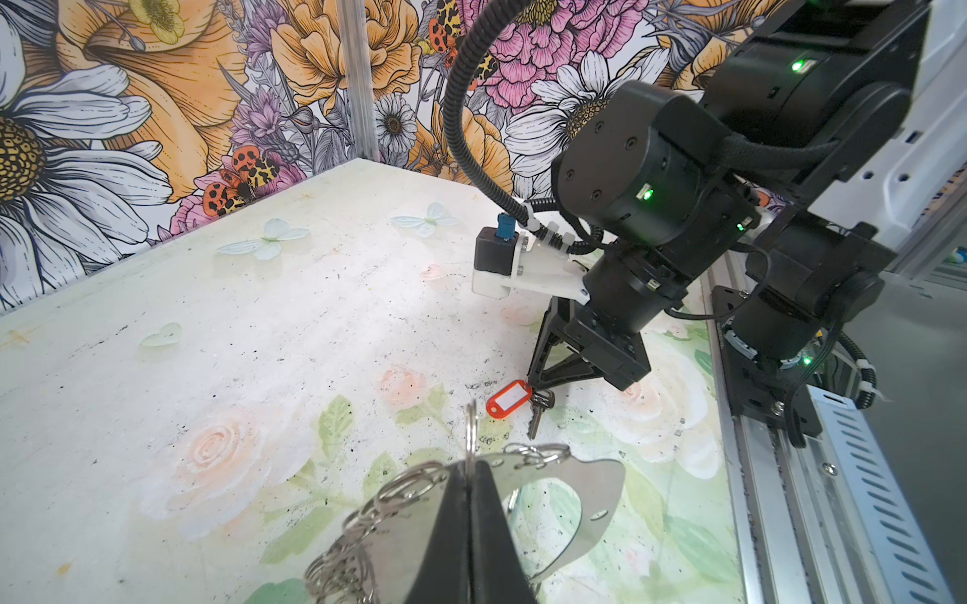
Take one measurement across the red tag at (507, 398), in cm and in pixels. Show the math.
Actual size ≈ 4.6 cm
Edge pixels: (489, 413), (527, 384)
Size in the image = √((527 - 489)² + (413 - 384)²) = 48 px
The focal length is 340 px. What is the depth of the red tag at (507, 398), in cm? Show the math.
Distance from the camera = focal length · actual size / size in the image = 340 · 4.6 / 48 = 32.6 cm
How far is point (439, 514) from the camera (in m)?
0.074
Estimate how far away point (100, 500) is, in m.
0.239
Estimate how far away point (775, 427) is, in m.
0.315
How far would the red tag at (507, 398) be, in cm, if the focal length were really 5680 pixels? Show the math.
Distance from the camera = focal length · actual size / size in the image = 5680 · 4.6 / 48 = 544.3 cm
